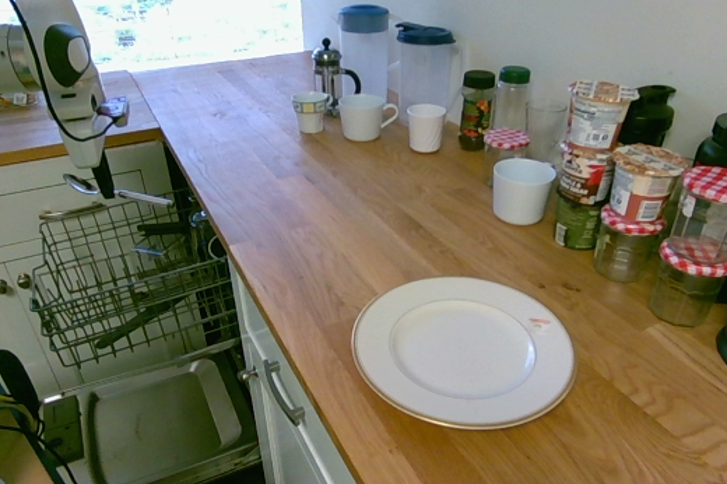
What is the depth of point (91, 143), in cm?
85.0
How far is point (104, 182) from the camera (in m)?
0.971
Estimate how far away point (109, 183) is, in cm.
97.6
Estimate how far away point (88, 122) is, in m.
0.844
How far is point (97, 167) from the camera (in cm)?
94.7
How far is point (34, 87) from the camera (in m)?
0.766
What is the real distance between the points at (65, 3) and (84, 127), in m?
0.182
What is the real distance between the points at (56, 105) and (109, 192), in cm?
19.9
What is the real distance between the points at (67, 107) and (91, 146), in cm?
6.5
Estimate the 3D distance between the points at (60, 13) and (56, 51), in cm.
8.9
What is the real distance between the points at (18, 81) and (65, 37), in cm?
9.0
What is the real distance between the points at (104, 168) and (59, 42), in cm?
25.5
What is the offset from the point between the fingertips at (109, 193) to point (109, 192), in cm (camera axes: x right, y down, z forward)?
0.6, -0.1, -1.2
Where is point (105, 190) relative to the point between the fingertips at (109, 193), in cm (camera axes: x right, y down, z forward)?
0.0, -0.3, -1.6
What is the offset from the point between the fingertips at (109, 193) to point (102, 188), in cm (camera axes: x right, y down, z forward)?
-0.2, -0.8, -2.1
